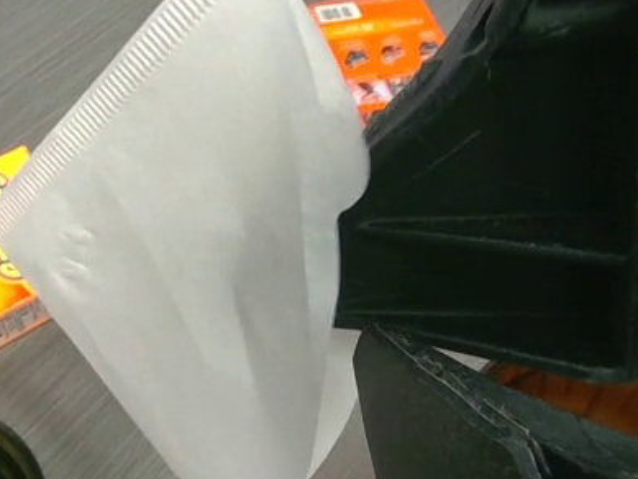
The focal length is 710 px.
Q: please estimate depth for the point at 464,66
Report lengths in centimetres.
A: Around 12.5 centimeters
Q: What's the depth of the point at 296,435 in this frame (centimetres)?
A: Around 16.4 centimeters
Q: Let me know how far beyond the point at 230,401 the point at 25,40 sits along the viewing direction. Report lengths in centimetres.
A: Around 37.3 centimeters
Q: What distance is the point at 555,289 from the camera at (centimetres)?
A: Around 14.2 centimeters
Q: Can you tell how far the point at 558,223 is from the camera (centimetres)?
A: Around 13.5 centimeters
